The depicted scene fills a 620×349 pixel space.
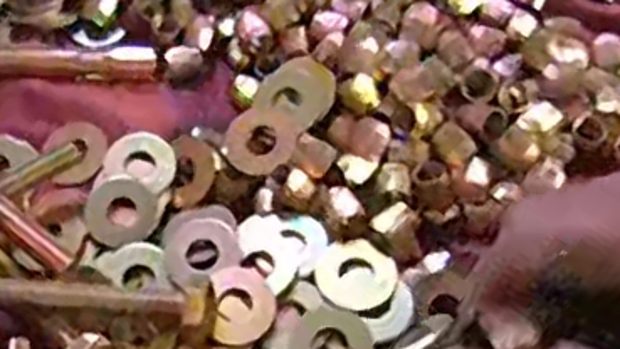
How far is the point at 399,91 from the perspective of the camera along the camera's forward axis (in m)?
0.335

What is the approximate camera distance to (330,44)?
335 mm

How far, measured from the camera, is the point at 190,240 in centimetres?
31.1

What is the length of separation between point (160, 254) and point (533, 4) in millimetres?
176

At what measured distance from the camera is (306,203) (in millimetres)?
320

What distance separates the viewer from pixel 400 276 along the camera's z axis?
12.14 inches

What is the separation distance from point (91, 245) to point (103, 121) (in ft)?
0.158

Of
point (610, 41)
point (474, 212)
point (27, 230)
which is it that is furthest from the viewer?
point (610, 41)

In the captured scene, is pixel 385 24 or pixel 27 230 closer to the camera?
pixel 27 230

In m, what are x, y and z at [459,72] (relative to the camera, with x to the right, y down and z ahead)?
(0.051, -0.036, 0.351)

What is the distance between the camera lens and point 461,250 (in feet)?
1.067

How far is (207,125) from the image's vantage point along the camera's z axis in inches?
13.87

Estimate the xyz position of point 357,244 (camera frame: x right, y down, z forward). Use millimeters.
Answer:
(14, 21, 313)

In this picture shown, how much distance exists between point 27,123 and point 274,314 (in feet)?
0.386

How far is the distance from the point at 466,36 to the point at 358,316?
0.119m

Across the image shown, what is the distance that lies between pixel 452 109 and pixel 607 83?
5.7 centimetres

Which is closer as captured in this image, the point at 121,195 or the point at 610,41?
the point at 121,195

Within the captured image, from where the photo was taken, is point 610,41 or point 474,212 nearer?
point 474,212

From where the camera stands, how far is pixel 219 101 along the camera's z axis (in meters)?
0.356

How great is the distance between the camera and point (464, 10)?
379 millimetres

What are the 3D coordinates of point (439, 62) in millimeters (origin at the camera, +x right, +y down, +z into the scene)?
(45, -39, 350)

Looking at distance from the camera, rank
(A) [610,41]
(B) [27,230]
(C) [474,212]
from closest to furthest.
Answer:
(B) [27,230] < (C) [474,212] < (A) [610,41]
